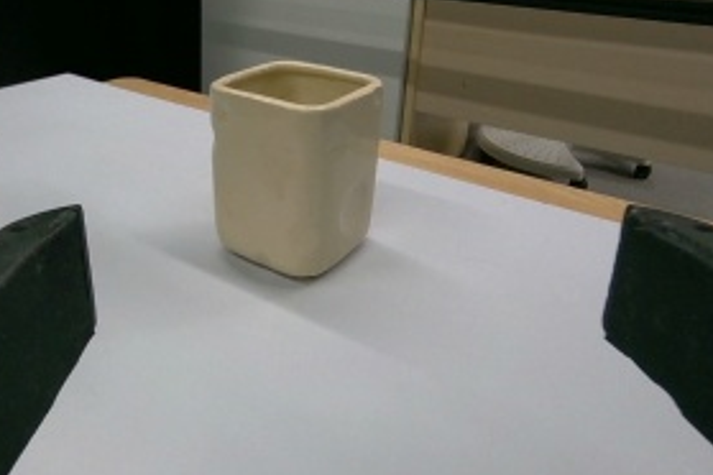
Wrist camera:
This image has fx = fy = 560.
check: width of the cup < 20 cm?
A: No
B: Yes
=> B: Yes
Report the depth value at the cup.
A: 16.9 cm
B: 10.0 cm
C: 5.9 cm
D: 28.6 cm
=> D: 28.6 cm
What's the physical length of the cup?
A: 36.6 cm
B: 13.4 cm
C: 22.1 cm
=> B: 13.4 cm
